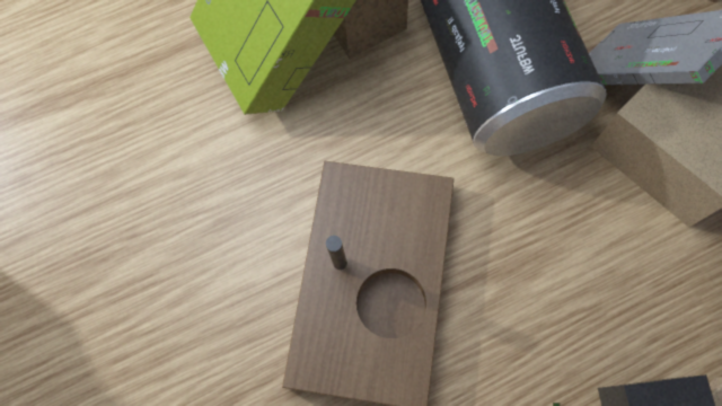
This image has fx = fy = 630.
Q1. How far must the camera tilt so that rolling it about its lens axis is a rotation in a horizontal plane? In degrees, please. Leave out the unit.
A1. 18

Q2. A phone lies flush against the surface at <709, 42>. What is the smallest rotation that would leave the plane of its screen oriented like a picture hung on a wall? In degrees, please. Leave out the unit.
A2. 37

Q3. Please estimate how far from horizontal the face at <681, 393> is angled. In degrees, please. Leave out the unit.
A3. 0

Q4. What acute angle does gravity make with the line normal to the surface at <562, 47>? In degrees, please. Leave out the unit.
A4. 20

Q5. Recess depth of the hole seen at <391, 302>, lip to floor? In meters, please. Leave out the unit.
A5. 0.012

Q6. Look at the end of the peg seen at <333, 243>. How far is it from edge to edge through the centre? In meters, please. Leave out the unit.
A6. 0.007

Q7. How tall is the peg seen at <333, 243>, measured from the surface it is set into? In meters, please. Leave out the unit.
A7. 0.040

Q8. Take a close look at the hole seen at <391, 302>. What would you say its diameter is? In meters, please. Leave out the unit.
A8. 0.034

